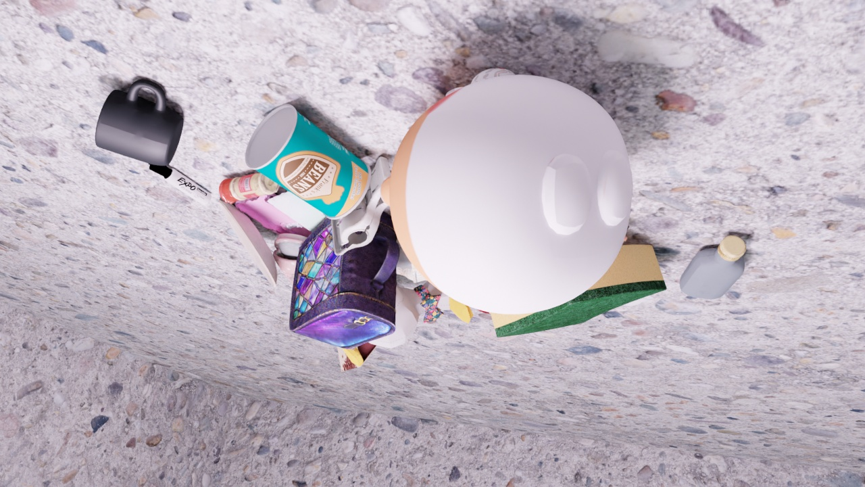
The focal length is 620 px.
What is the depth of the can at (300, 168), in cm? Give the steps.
Endpoints: (256, 128), (364, 195)
Actual size ≈ 17.8 cm
Size in the image = √((364 − 256)² + (195 − 128)²) = 127 px
Depth = focal length × actual size / size in the image = 620 × 17.8 / 127 = 86.9 cm
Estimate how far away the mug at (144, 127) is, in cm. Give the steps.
Endpoints: (102, 108), (181, 134)
Actual size ≈ 11.7 cm
Size in the image = √((181 − 102)² + (134 − 108)²) = 83 px
Depth = focal length × actual size / size in the image = 620 × 11.7 / 83 = 87.4 cm
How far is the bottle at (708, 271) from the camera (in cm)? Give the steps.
Endpoints: (742, 238), (688, 295)
Actual size ≈ 12.3 cm
Size in the image = √((742 − 688)² + (295 − 238)²) = 79 px
Depth = focal length × actual size / size in the image = 620 × 12.3 / 79 = 96.5 cm
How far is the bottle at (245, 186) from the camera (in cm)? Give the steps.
Endpoints: (220, 198), (277, 184)
Actual size ≈ 9.8 cm
Size in the image = √((277 − 220)² + (198 − 184)²) = 59 px
Depth = focal length × actual size / size in the image = 620 × 9.8 / 59 = 103.0 cm
